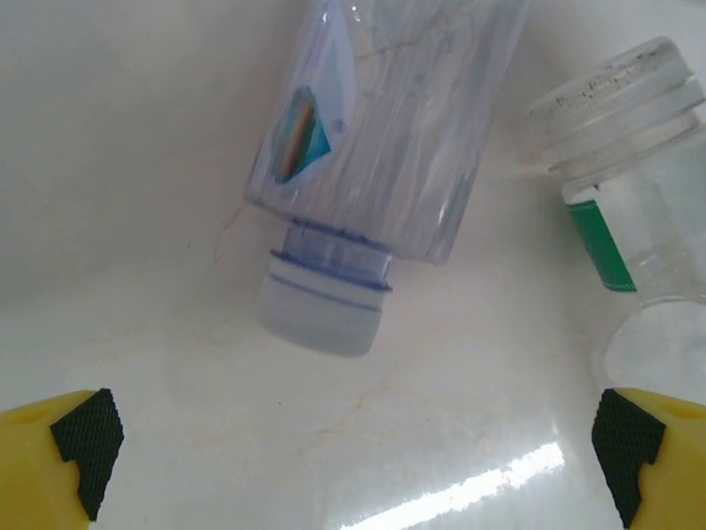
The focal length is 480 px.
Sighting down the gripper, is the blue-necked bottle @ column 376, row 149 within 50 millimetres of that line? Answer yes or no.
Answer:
yes
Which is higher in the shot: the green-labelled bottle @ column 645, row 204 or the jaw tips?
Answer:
the green-labelled bottle @ column 645, row 204
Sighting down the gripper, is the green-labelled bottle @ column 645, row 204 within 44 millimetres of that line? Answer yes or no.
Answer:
no
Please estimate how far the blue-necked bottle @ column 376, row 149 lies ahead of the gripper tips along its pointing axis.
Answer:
around 82 millimetres
